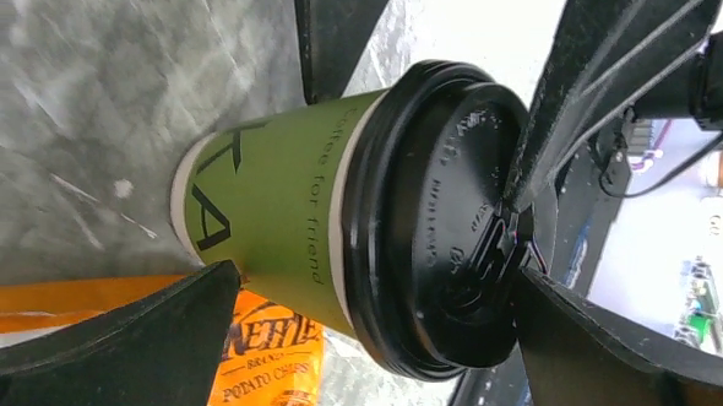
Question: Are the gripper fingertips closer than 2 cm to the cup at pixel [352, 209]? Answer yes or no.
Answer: no

